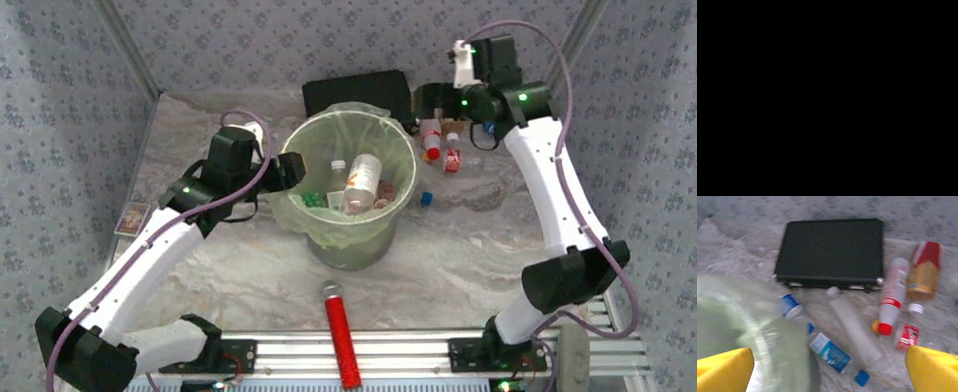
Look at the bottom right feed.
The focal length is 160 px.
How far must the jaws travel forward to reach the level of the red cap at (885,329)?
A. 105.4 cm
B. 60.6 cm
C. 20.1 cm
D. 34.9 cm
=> C
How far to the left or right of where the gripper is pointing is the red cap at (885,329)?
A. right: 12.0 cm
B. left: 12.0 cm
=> A
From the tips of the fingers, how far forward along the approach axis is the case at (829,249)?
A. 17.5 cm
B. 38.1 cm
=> B
